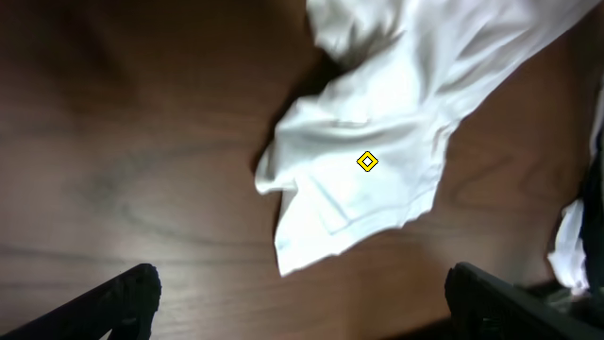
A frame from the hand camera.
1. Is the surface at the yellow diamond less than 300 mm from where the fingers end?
Yes
